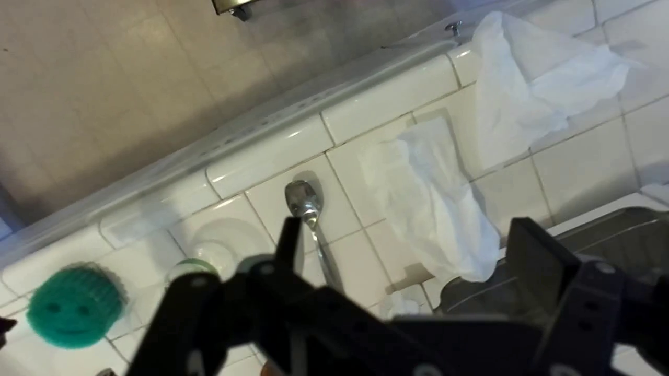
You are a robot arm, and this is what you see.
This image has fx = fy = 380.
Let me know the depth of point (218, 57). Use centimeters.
129 cm

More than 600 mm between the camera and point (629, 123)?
No

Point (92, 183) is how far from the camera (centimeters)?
142 cm

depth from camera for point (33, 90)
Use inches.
51 in

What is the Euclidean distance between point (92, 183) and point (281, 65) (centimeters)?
83 cm

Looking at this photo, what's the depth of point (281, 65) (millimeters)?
1306 mm

